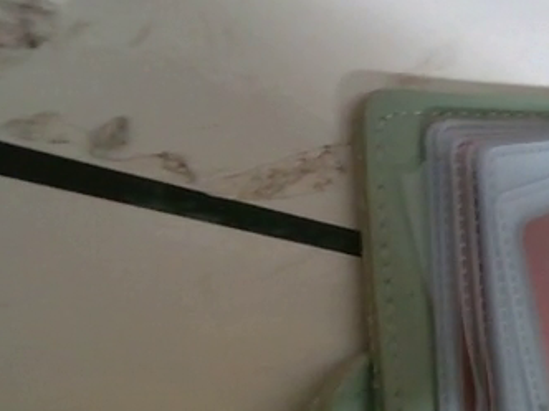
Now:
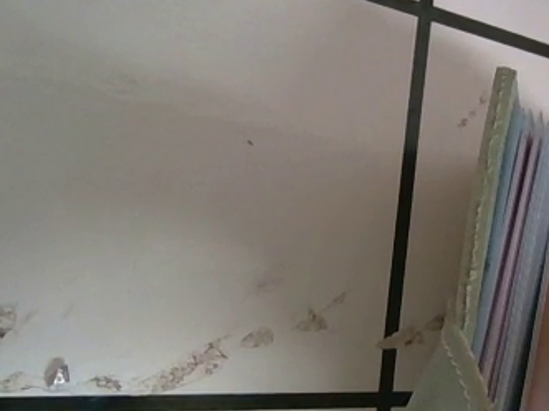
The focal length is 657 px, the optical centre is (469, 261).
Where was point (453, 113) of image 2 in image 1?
out of view
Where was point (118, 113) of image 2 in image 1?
out of view
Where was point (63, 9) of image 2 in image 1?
out of view
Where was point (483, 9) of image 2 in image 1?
out of view
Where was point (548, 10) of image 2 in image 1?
out of view
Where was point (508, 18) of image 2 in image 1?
out of view
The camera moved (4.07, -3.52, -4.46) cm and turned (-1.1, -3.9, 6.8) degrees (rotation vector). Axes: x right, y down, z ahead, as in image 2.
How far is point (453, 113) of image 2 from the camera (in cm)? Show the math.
In image 1: out of view, so can't triangulate
Depth ≈ 17.3 cm
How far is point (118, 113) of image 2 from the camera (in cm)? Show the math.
In image 1: out of view, so can't triangulate
Depth ≈ 13.2 cm
